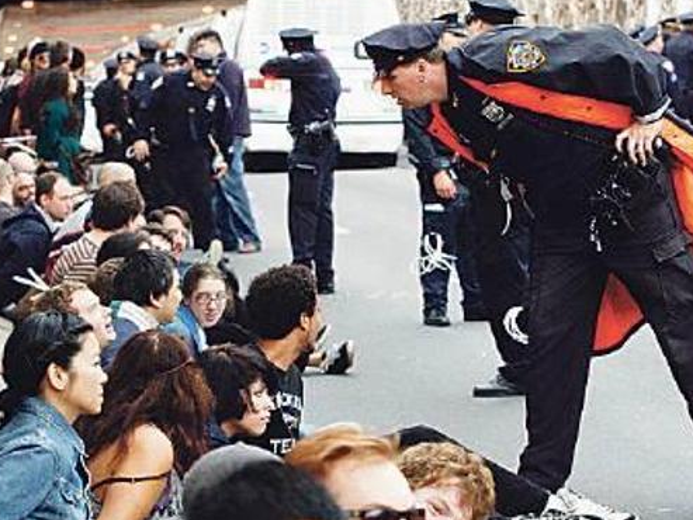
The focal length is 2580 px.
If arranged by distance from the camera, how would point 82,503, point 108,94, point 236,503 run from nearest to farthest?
point 236,503
point 82,503
point 108,94

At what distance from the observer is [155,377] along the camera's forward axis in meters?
7.03

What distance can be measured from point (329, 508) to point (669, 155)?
5.30 metres

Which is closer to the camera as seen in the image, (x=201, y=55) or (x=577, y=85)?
(x=577, y=85)

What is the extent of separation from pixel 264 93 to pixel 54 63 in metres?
8.99

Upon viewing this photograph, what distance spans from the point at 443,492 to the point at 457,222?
29.3 feet

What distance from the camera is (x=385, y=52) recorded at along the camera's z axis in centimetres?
865

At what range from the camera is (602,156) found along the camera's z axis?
8.76 metres

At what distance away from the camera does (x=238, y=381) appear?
7883 mm

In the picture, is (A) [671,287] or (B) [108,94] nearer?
(A) [671,287]

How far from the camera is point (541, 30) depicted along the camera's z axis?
8.73m

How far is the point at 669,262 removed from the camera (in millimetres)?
8884

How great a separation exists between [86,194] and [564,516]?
29.5 ft

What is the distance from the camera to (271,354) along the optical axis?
9.02 metres

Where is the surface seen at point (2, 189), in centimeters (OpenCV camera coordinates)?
(-198, -41, 1483)

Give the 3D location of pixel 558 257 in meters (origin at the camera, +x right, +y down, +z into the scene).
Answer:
(0.74, -0.01, 8.97)

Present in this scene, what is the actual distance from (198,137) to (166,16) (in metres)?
44.2

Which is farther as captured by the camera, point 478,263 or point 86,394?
point 478,263

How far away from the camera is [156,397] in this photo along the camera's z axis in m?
7.00

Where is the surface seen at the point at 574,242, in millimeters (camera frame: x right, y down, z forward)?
(788, -61, 8944)

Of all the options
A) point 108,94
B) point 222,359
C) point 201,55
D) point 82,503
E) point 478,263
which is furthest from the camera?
point 108,94

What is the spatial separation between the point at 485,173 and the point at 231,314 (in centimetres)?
158

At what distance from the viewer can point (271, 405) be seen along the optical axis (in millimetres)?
8244
